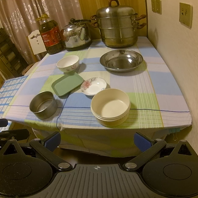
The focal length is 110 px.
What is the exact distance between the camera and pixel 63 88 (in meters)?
0.508

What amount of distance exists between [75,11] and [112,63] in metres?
1.503

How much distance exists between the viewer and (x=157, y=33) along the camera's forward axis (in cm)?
57.9

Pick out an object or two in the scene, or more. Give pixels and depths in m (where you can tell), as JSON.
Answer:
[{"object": "small flowered saucer", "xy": [93, 86], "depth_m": 0.475}, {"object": "steel bowl", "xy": [43, 104], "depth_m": 0.454}, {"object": "white flowered bowl", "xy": [68, 63]}, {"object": "green square plate", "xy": [67, 84], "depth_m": 0.524}, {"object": "cream bowl", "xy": [110, 106], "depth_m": 0.385}, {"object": "wide steel dish", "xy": [121, 60], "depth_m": 0.572}]

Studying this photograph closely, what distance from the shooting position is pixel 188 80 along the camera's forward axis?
0.321 metres

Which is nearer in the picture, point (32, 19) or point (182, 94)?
point (182, 94)

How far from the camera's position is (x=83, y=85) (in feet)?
1.531

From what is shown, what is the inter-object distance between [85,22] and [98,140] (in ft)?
2.648

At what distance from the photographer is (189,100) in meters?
0.323

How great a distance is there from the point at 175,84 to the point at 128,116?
271 millimetres

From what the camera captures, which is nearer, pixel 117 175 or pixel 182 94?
pixel 117 175

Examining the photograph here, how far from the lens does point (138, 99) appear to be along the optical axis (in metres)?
0.388

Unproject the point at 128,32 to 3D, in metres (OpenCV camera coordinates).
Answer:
(0.178, -0.409, 0.598)

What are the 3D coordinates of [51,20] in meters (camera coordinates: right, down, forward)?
(-0.361, -0.610, 0.670)

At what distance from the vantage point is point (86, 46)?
794mm

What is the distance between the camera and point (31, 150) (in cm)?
7.1

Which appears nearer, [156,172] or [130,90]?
[156,172]

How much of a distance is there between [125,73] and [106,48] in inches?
12.94
